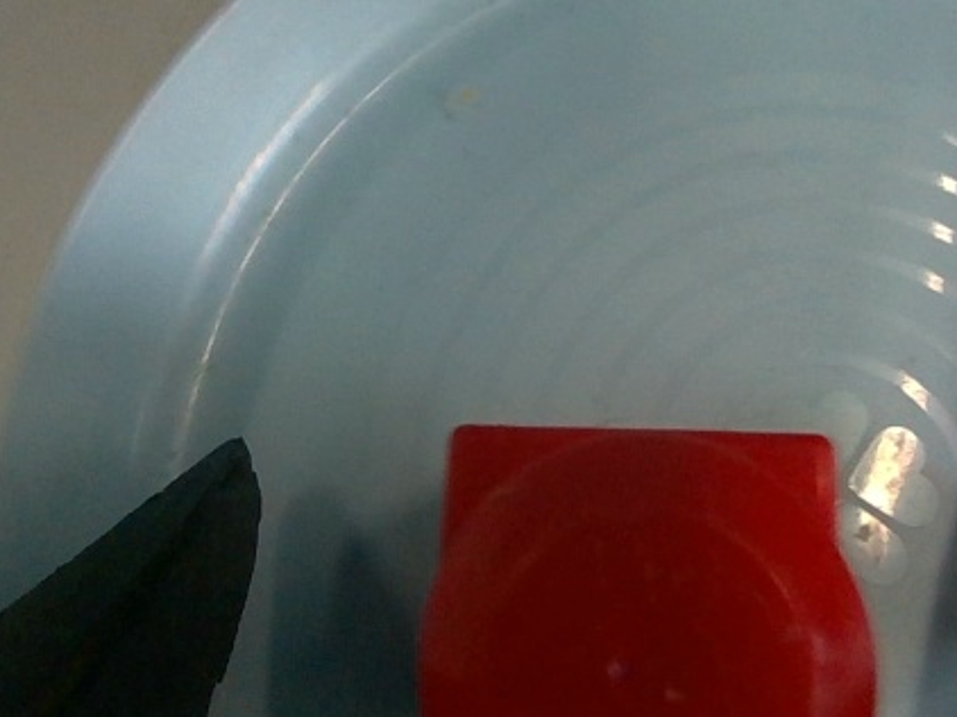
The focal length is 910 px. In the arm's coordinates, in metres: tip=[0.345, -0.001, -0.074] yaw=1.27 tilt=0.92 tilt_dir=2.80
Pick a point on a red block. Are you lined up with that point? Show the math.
Red block: at (647, 611)
Going straight down, the gripper lands at: (633, 476)
Offset right in the picture ≈ -0.003 m
Offset up in the picture ≈ -0.016 m
Picture right, in the arm's axes = (cos(yaw), sin(yaw)) = (cos(1.27), sin(1.27)) = (0.296, 0.955)
Picture up, in the arm's axes = (-sin(yaw), cos(yaw)) = (-0.955, 0.296)
Move = offset right * picture right + offset up * picture up = -0.003 * (0.296, 0.955) + (-0.016) * (-0.955, 0.296) = (0.014, -0.008) m
Target = tip + move = (0.345, -0.001) + (0.014, -0.008) = (0.359, -0.009) m
Length of the move = sqrt(0.014^2 + (-0.008)^2) = 0.016 m
Lined up (within 0.02 m)? 0.016 < 0.02, so yes
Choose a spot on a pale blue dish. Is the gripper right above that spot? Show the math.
Pale blue dish: at (221, 232)
Going straight down, the gripper lands at: (633, 476)
Offset right in the picture ≈ -0.051 m
Offset up in the picture ≈ 0.030 m
Picture right, in the arm's axes = (cos(yaw), sin(yaw)) = (cos(1.27), sin(1.27)) = (0.296, 0.955)
Picture up, in the arm's axes = (-sin(yaw), cos(yaw)) = (-0.955, 0.296)
Move = offset right * picture right + offset up * picture up = -0.051 * (0.296, 0.955) + 0.030 * (-0.955, 0.296) = (-0.044, -0.040) m
Target = tip + move = (0.345, -0.001) + (-0.044, -0.040) = (0.301, -0.041) m
Length of the move = sqrt((-0.044)^2 + (-0.040)^2) = 0.059 m
Lined up (within 0.02 m)? 0.059 >= 0.02, so no
